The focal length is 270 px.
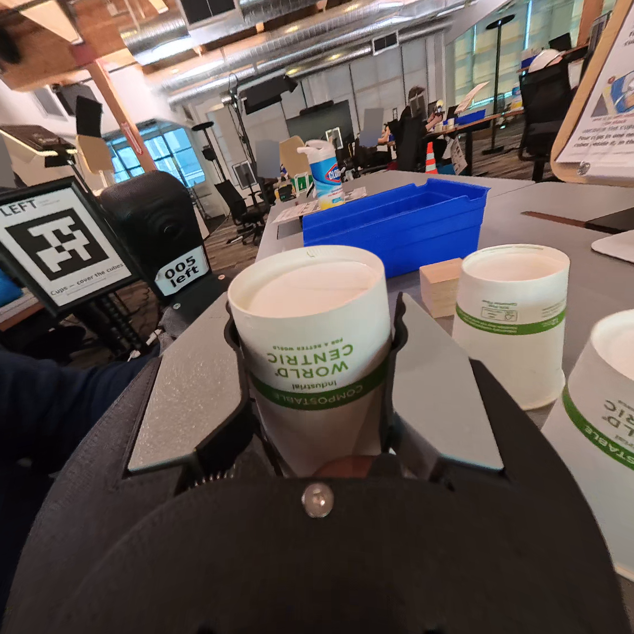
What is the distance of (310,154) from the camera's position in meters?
0.76

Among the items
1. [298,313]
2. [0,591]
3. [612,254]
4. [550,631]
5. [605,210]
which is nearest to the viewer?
[550,631]

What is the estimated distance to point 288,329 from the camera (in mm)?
84

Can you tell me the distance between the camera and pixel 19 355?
1.124 feet

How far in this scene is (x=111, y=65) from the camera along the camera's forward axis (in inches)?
158.06

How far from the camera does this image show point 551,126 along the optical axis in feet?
7.07

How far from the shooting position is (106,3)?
3281 millimetres

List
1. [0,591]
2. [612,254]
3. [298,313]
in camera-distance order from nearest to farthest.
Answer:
[298,313], [0,591], [612,254]

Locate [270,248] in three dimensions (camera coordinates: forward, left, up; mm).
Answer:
(850, 148, 220)

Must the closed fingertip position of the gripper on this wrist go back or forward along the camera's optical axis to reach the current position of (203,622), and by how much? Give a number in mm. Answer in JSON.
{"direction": "back", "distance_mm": 116}

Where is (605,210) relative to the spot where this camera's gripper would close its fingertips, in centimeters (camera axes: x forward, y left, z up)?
(29.4, -48.6, 16.5)

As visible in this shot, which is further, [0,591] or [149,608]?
[0,591]

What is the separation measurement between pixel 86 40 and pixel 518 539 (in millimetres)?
5848

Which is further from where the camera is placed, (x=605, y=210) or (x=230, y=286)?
(x=605, y=210)

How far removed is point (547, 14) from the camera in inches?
187.52

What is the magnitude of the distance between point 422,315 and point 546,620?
0.09 m

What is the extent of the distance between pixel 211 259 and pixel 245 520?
448.4 cm

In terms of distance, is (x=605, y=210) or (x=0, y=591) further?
(x=605, y=210)

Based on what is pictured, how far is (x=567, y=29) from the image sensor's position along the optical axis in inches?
184.71

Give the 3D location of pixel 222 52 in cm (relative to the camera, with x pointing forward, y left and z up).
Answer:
(466.0, 165.2, 462.5)

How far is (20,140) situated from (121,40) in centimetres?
354.4

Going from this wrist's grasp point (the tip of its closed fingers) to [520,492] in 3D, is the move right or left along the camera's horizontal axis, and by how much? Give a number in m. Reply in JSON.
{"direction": "right", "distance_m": 0.042}

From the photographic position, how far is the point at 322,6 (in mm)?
4546

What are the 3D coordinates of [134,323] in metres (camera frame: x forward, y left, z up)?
(2.678, 1.834, -0.065)

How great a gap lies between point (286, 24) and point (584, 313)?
6.80 meters

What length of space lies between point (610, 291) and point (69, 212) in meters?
1.11

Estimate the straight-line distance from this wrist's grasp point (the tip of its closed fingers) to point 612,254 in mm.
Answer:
423
